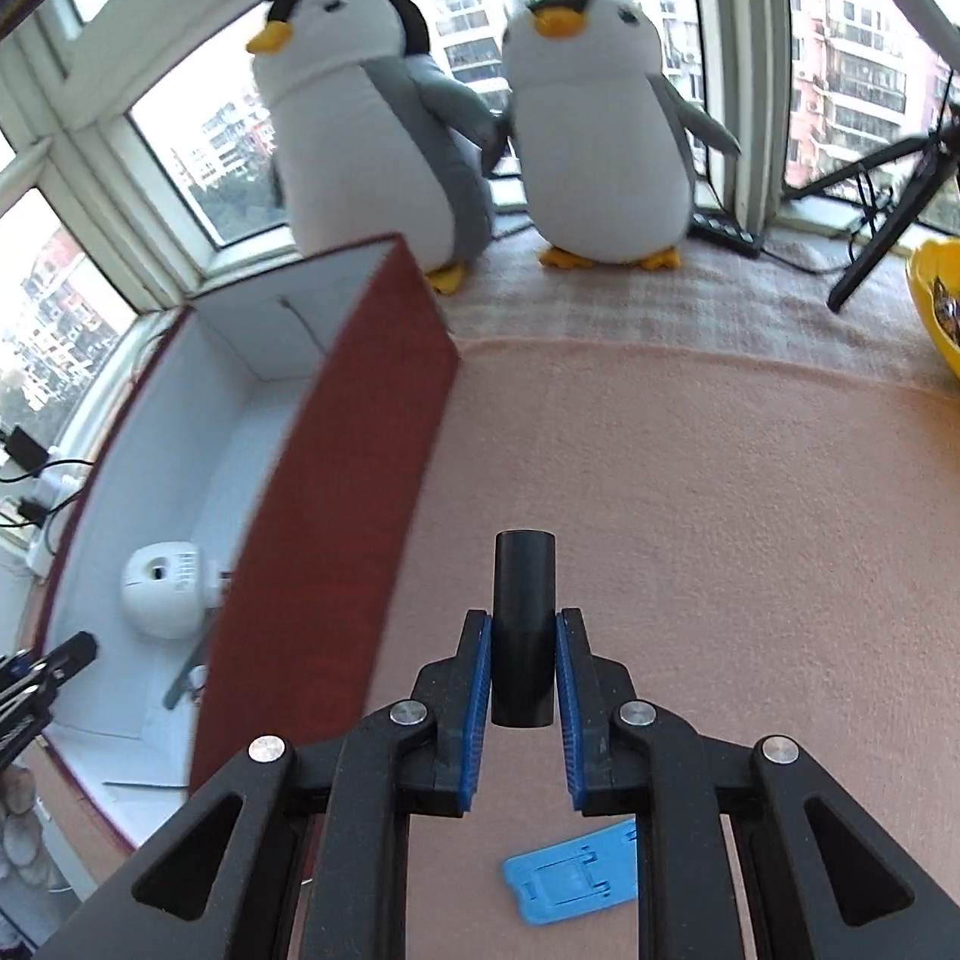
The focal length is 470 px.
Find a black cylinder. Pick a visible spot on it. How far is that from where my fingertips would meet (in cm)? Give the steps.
Where the fingertips would meet: at (526, 631), depth: about 12.9 cm
Black cylinder: at (526, 586), depth: about 11.2 cm
Ahead = object depth - fingertip depth = 11.2 - 12.9 = -1.7 cm
Right of the fingertips: about 0.0 cm
Down from the fingertips: about -1.6 cm
Straight-line distance = sqrt(ahead^2 + right^2 + down^2) = sqrt((-1.7)^2 + 0.0^2 + (-1.6)^2) = 2.3 cm
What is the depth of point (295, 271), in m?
0.227
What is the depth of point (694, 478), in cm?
22.3
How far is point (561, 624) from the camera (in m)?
0.111
